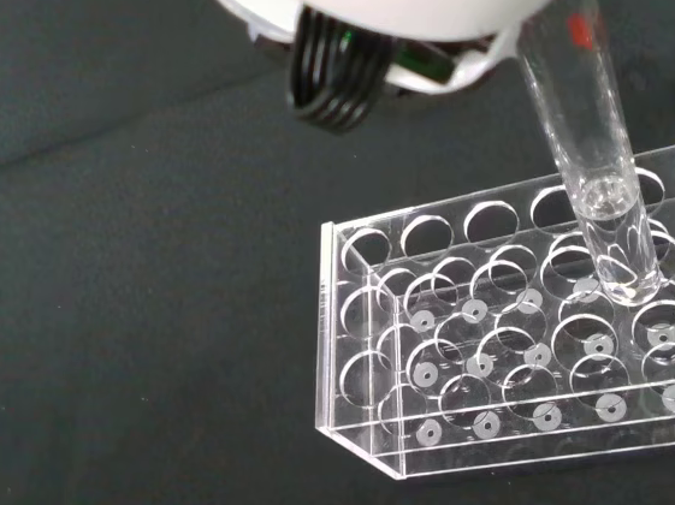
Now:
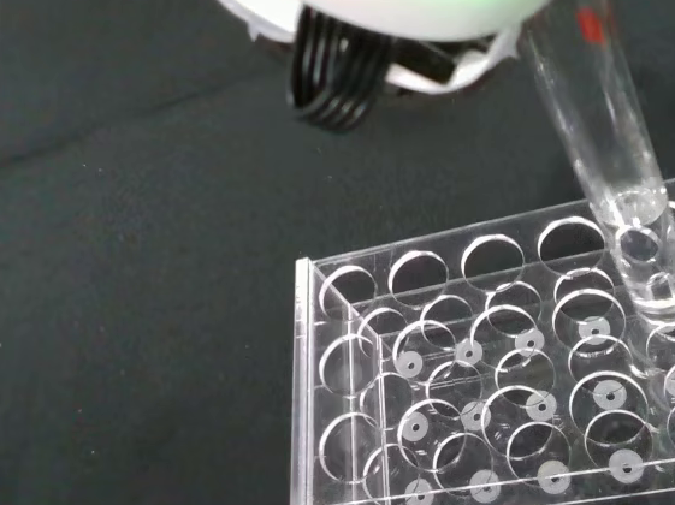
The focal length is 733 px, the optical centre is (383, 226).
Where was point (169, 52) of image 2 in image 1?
[208, 43]
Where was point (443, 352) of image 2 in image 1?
[451, 308]
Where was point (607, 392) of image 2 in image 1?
[595, 343]
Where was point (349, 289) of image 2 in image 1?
[368, 251]
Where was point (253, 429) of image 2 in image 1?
[284, 378]
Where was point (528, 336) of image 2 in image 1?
[528, 295]
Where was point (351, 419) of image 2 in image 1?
[369, 356]
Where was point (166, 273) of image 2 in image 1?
[207, 243]
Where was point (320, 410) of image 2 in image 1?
[341, 349]
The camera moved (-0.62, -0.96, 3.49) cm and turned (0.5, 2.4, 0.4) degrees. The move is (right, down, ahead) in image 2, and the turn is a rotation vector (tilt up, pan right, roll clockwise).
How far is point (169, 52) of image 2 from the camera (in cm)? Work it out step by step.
In image 1: (208, 43)
Lens distortion: small
Without the rotation = (208, 43) rotated by (-0.5, -2.4, -0.4) degrees = (174, 49)
Parallax in x = 174 − 169 = 5 px, too small to triangulate
Depth ≈ 45.2 cm
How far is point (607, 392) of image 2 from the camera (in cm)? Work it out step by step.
In image 1: (595, 343)
Lens distortion: small
Without the rotation = (595, 343) rotated by (-0.5, -2.4, -0.4) degrees = (563, 347)
Parallax in y = 347 − 392 = -45 px
Pixels from centre = 347 − 226 = 121 px
Depth = (focal length × move down − pixels from centre × move ahead) / parallax = (733 × (-0.96) − 121 × 3.49) / (-45) = (-703.68 − 422.29) / (-45) = -1125.97 / (-45) = 25.0 cm
